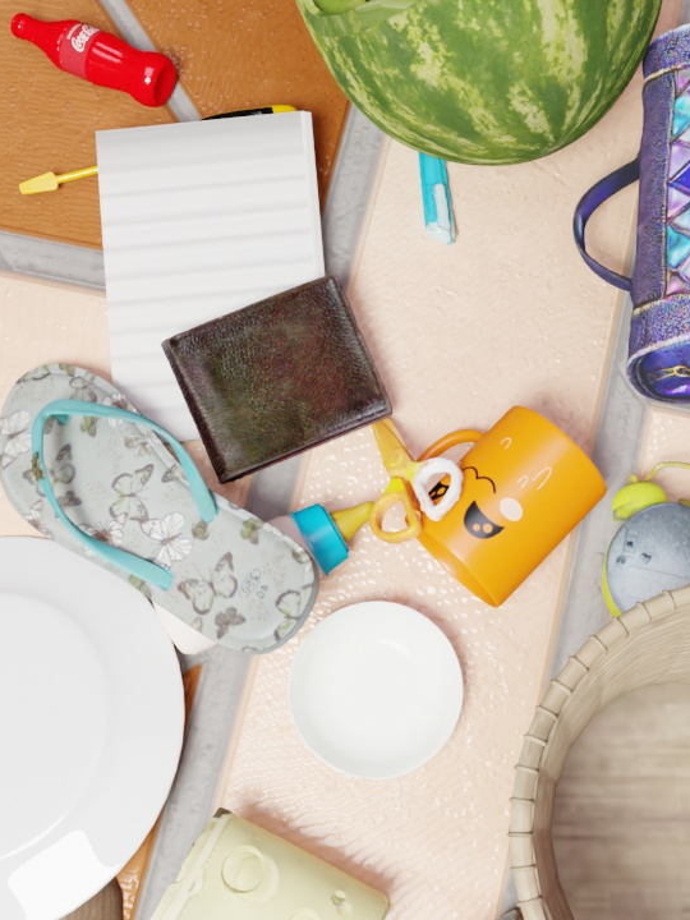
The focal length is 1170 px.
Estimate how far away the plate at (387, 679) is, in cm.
70.4
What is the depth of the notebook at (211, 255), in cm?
76.4
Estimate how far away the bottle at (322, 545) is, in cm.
71.2
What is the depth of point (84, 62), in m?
0.793
